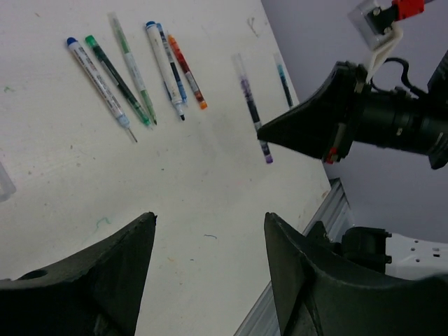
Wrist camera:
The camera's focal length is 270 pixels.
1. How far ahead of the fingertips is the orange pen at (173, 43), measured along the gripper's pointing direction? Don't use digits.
three hundred sixteen millimetres
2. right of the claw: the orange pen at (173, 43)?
nope
